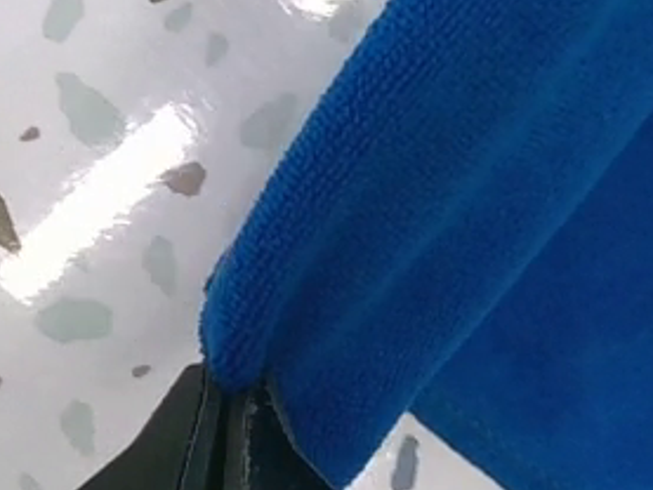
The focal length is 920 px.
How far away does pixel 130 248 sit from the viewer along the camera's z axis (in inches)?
9.13

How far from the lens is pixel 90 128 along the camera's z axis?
0.741 ft

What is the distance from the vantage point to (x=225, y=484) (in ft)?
0.315

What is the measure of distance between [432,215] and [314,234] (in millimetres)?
24

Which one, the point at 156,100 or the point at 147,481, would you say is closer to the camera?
the point at 147,481

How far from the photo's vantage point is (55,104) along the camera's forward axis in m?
0.225

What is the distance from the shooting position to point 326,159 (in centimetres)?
12.9

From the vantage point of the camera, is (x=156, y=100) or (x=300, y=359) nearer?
(x=300, y=359)

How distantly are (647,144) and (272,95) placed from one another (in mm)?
88

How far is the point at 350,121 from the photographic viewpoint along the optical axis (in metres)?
0.129

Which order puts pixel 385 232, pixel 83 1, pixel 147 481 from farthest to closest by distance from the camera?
pixel 83 1
pixel 385 232
pixel 147 481

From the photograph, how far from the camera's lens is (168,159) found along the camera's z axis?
22.7cm

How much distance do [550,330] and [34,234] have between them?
0.131 m

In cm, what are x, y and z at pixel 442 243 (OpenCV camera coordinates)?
(1.9, 0.0, 15.4)

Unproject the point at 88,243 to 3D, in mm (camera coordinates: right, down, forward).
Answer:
(-61, 0, 232)

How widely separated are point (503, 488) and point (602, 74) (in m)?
0.127

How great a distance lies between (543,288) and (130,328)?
0.340 feet

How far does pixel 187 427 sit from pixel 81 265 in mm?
130

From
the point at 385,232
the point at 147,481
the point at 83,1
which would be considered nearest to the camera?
the point at 147,481

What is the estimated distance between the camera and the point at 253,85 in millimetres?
223

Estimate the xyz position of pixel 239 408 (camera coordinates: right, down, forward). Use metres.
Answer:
(-0.012, 0.022, 0.122)

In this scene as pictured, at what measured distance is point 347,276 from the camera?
0.145 meters

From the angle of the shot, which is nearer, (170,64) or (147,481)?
(147,481)
